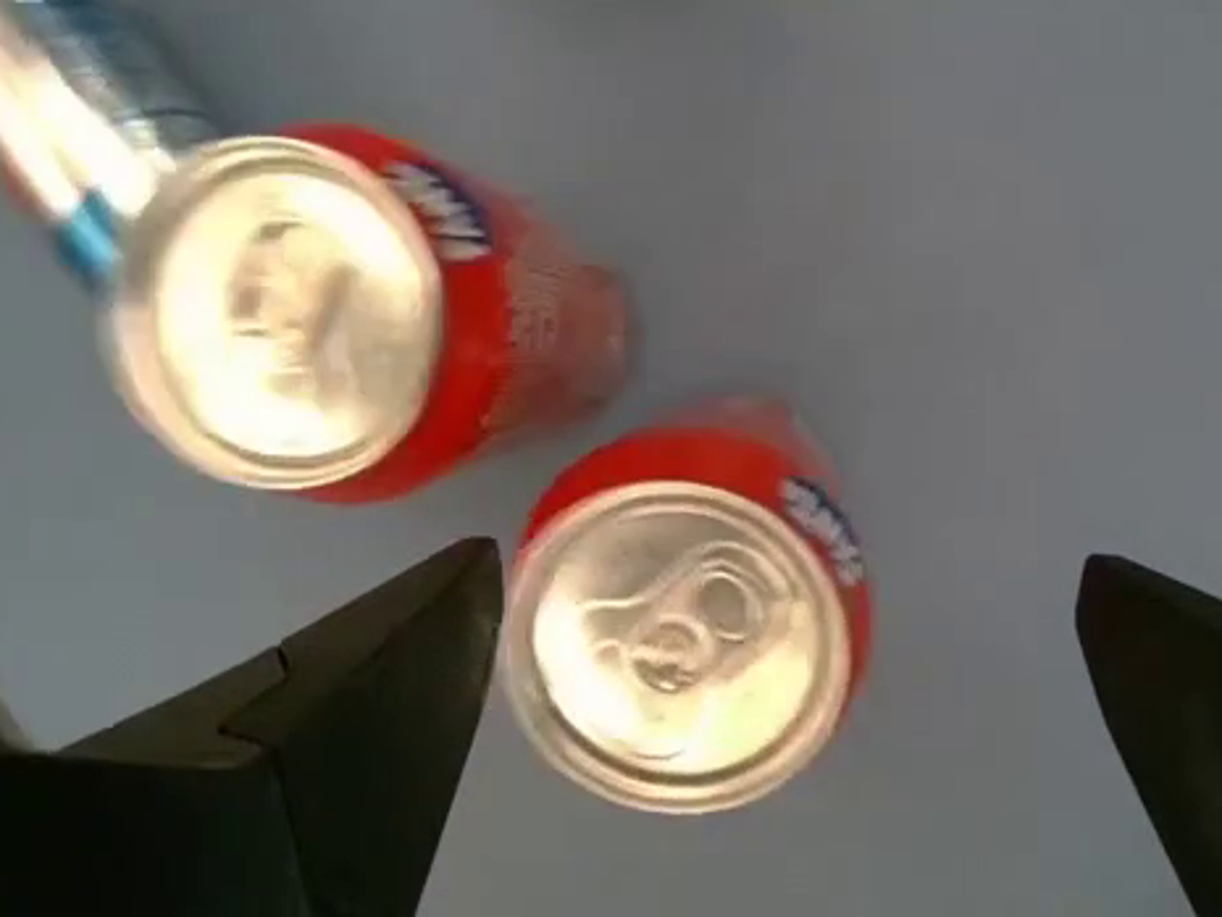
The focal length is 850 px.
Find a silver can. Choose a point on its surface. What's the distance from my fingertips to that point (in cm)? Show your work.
Where the fingertips would meet: at (795, 593), depth ≈ 10.9 cm
Silver can: at (277, 303), depth ≈ 11.5 cm
Forward = object depth − fingertip depth = 11.5 − 10.9 = 0.6 cm
Right of the fingertips ≈ -6.9 cm
Down from the fingertips ≈ -3.8 cm
Total distance = √(forward² + right² + down²) = √(0.6² + (-6.9)² + (-3.8)²) = 7.9 cm
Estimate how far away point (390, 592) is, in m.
0.088
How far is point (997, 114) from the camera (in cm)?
21.7
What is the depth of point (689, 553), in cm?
11.9
